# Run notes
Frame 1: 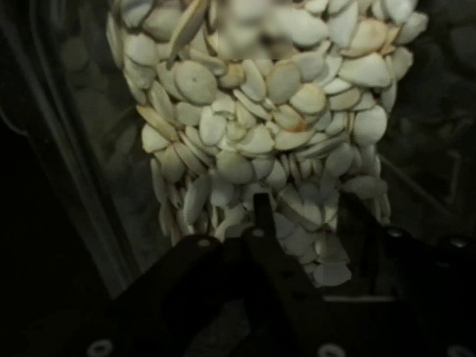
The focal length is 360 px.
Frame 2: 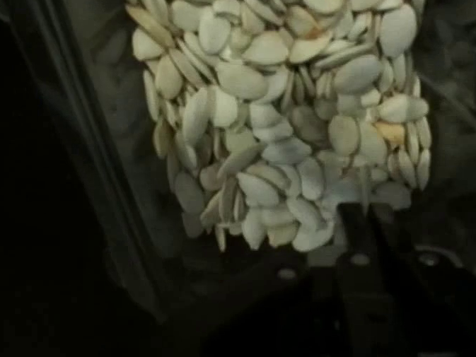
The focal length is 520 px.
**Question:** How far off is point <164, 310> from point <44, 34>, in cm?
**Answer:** About 9.8 cm.

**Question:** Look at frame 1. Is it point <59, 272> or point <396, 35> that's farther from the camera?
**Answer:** Point <59, 272>.

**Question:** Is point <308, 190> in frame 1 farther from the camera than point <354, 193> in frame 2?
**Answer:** No.

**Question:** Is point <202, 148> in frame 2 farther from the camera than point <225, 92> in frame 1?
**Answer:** Yes.

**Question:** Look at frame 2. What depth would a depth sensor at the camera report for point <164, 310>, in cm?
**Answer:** About 18.3 cm.

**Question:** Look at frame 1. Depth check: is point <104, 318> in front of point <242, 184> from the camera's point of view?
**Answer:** Yes.

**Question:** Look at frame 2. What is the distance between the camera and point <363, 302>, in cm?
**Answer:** About 10.2 cm.

